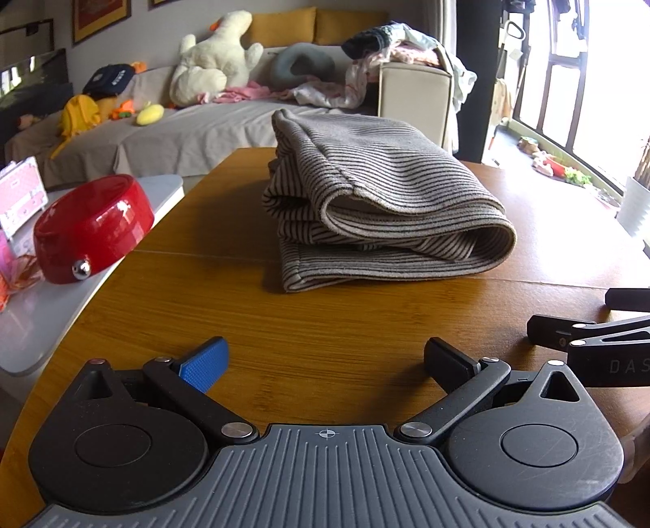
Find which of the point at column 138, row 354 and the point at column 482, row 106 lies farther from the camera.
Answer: the point at column 482, row 106
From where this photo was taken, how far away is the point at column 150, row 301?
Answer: around 17.8 cm
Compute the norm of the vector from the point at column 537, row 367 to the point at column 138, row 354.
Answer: around 23.2 cm
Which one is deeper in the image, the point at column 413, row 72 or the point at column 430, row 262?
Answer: the point at column 413, row 72
